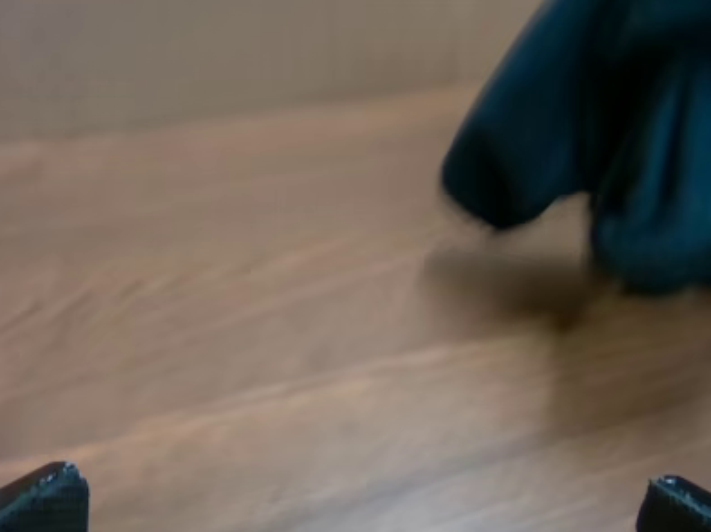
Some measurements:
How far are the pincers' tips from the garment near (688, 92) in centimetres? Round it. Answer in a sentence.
The distance from the fingertips to the garment is 27 cm.
